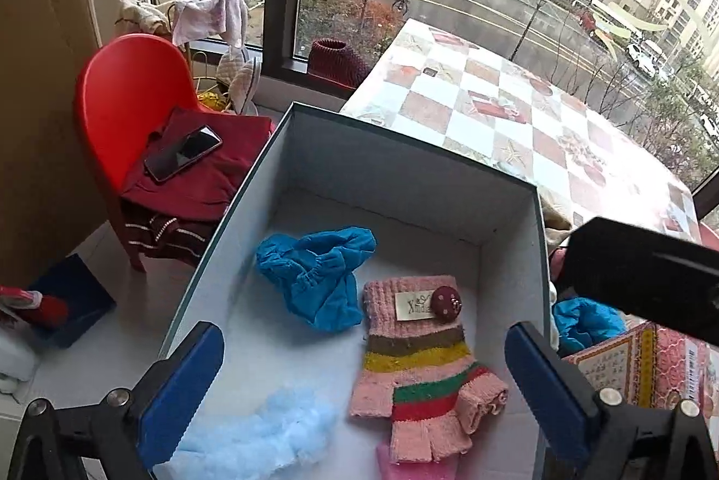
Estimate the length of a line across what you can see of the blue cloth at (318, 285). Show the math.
Physical span ≈ 7.1 cm
Edges: (314, 232), (322, 332)
Span in pixels = √((322 - 314)² + (332 - 232)²) = 100 px
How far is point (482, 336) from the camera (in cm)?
25.9
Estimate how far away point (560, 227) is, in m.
0.274
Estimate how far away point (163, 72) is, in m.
0.552
